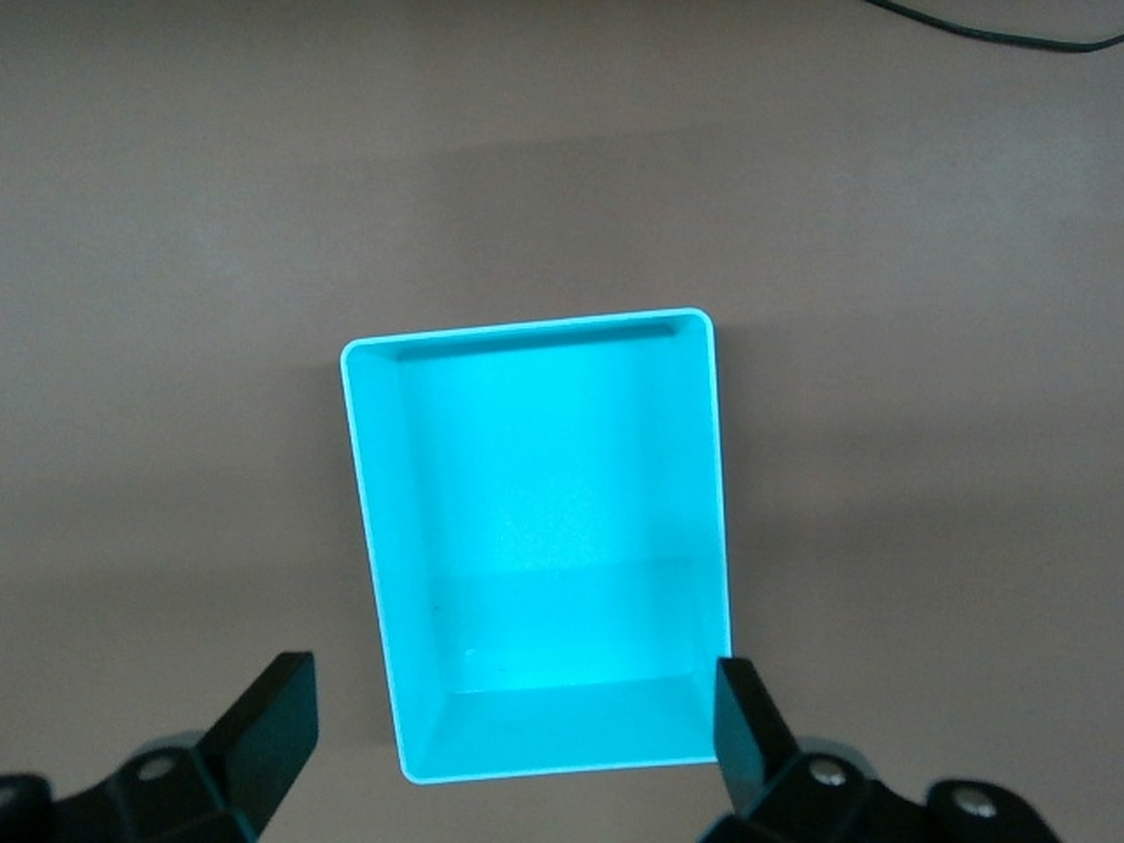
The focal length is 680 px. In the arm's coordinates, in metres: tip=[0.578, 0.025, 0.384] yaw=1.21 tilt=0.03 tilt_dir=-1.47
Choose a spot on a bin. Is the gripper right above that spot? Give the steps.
Bin: pixel (545, 547)
Spot straight below the gripper: (562, 439)
Gap right in the image: about -0.015 m
Gap up in the image: about -0.087 m
Image right, in the arm's axes = (cos(yaw), sin(yaw)) = (cos(1.21), sin(1.21)) = (0.353, 0.936)
Image up, in the arm's axes = (-sin(yaw), cos(yaw)) = (-0.936, 0.353)
Move = gap right * image right + gap up * image up = -0.015 * (0.353, 0.936) + (-0.087) * (-0.936, 0.353) = (0.076, -0.045) m
New position = tip + move = (0.578, 0.025) + (0.076, -0.045) = (0.654, -0.020) m
Distance to move = sqrt(0.076^2 + (-0.045)^2) = 0.088 m
Lined up (within 0.02 m)? 0.088 >= 0.02, so no
